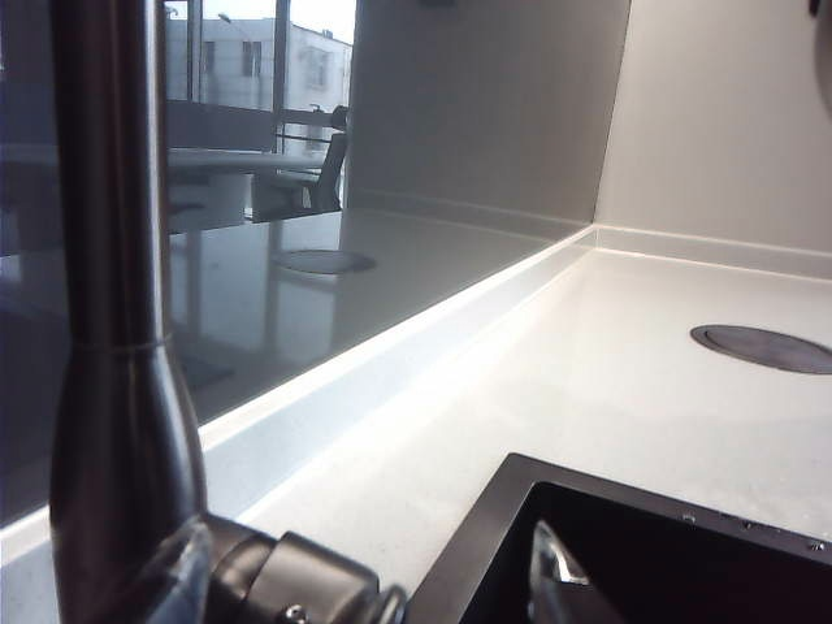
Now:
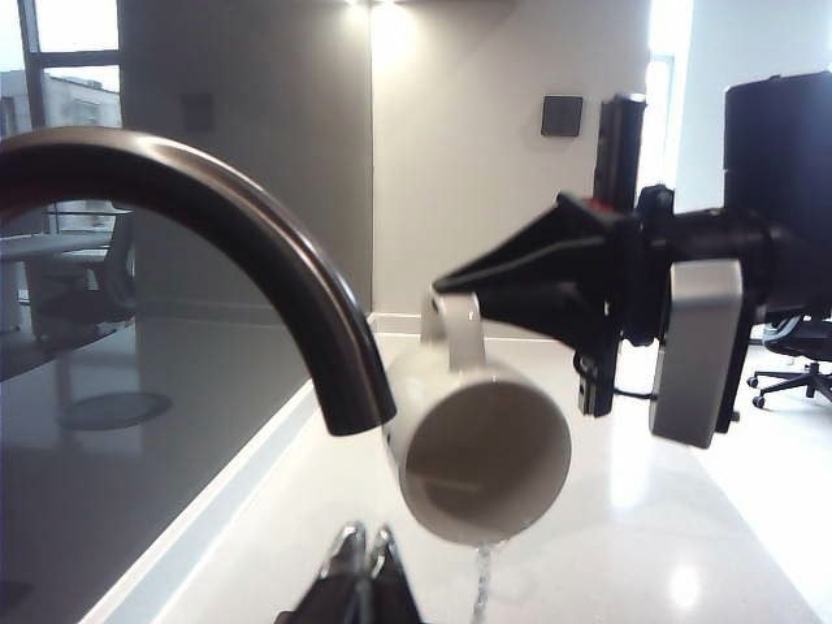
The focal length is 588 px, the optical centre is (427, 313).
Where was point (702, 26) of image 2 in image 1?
out of view
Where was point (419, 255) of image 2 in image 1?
[663, 158]
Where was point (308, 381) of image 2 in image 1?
[527, 260]
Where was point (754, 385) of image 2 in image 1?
out of view
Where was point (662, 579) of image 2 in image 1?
out of view
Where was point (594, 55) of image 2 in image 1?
out of view
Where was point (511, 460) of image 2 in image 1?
out of view
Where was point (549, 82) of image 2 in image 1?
out of view
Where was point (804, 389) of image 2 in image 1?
out of view
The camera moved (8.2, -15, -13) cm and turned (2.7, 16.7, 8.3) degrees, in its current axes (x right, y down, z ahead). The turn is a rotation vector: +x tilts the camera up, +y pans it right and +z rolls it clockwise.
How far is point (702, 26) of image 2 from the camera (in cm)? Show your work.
Same point in image 1: out of view, so can't triangulate
Estimated depth: about 326.9 cm
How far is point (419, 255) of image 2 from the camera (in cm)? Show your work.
Same point in image 1: (663, 158)
Lens distortion: small
With the camera's turn undone = (663, 158) rotated by (-2.7, -16.7, -8.3) degrees = (459, 178)
Parallax in y = 178 - 255 = -77 px
Pixels from centre = 178 - 313 = -135 px
Depth = (focal length * move down - pixels from centre * move ahead) / parallax = (588 * (-15) - (-135) * (-13)) / (-77) = (-8820 - 1755) / (-77) = -10575 / (-77) = 137.3 cm
